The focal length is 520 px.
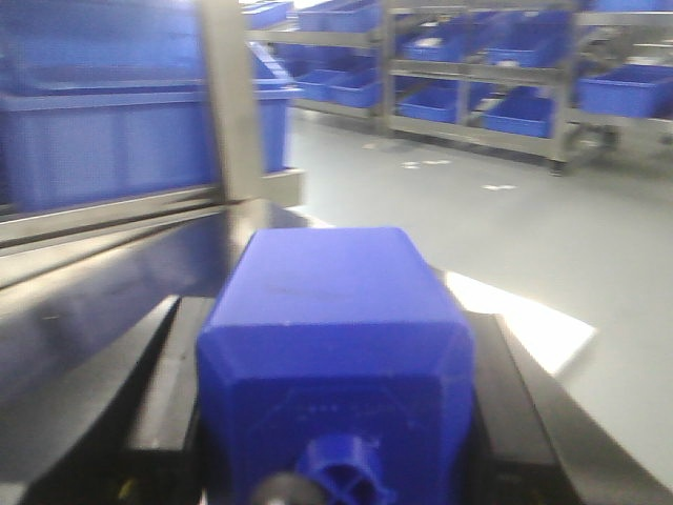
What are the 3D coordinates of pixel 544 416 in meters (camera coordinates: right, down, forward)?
(0.034, 0.029, 0.080)

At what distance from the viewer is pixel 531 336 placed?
1.703 feet

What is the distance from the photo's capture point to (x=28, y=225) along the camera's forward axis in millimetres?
693

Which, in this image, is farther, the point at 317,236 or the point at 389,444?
the point at 317,236

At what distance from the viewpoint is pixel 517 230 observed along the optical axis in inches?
97.44

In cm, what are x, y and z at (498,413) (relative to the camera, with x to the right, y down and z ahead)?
(2.7, 2.8, 8.0)

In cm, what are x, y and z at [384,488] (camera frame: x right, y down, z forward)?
(0.9, 3.8, 7.7)

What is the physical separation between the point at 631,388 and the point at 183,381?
5.919ft

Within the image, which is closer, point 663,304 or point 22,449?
point 22,449

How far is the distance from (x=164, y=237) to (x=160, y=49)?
0.407 metres

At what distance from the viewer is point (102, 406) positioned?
75mm

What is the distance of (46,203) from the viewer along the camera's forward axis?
2.291ft

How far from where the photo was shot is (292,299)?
0.087 metres

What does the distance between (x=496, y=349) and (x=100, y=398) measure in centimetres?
6.8

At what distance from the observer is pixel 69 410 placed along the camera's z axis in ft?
0.242

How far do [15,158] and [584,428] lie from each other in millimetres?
772

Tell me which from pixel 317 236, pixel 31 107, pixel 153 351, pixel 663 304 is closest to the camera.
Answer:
pixel 153 351

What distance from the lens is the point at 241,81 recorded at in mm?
772

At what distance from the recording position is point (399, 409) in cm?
7.5

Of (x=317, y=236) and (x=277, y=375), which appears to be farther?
(x=317, y=236)

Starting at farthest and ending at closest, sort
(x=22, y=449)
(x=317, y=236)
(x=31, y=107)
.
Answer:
(x=31, y=107) → (x=317, y=236) → (x=22, y=449)

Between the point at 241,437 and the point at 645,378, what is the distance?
181.9 centimetres

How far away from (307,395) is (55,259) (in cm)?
70.7
